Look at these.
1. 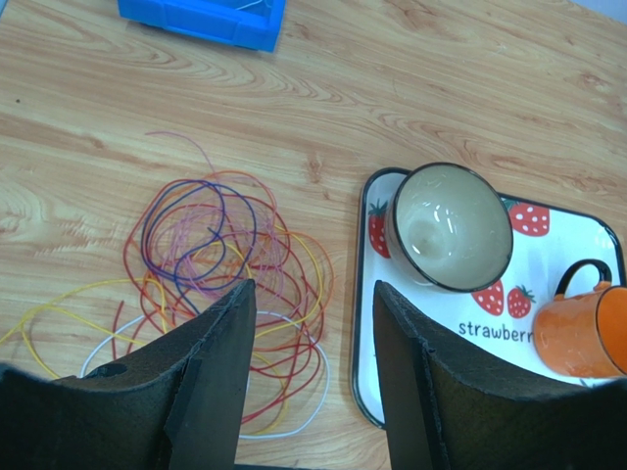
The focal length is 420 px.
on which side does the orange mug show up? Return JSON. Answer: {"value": "right"}
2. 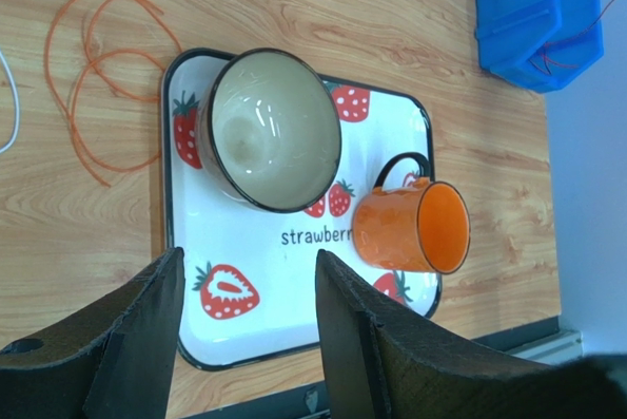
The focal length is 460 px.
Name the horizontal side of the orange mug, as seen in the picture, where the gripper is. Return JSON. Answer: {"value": "left"}
